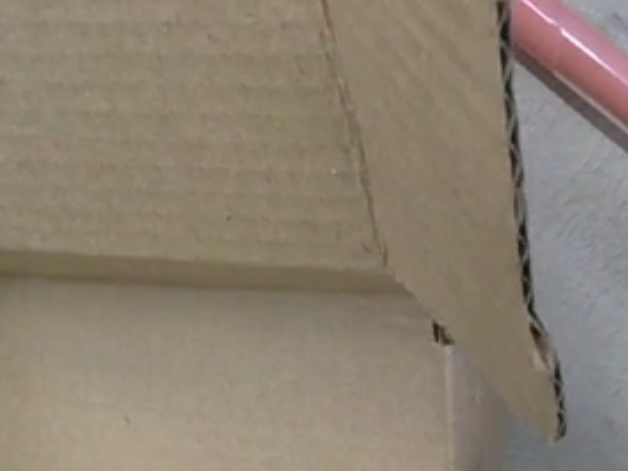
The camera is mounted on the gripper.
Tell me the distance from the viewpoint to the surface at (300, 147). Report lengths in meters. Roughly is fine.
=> 0.13 meters
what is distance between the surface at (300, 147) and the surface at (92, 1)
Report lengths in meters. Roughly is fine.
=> 0.03 meters
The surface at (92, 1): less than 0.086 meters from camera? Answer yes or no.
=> no
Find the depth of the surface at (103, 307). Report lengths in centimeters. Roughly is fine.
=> 20 centimeters
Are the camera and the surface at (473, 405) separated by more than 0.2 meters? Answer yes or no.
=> no
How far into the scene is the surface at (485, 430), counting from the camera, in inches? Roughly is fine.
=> 5 inches
